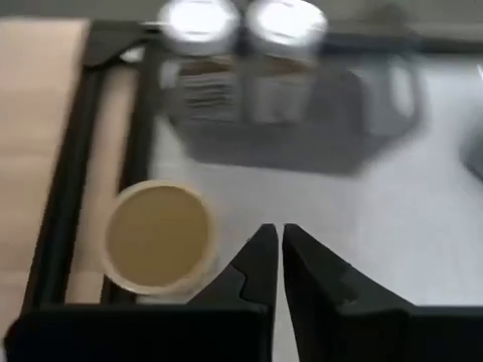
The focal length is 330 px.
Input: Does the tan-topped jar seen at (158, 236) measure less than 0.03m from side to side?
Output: no
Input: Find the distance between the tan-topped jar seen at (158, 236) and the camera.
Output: 17cm
